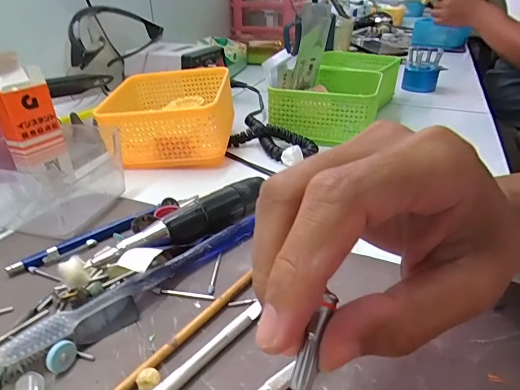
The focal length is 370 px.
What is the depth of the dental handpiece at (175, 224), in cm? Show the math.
Edge pixels: (87, 266), (259, 191)
Actual size ≈ 14.4 cm
Size in pixels = sqrt((259 - 87)^2 + (266 - 191)^2) = 188 px
Depth = focal length * actual size / size in pixels = 370 * 14.4 / 188 = 28.3 cm
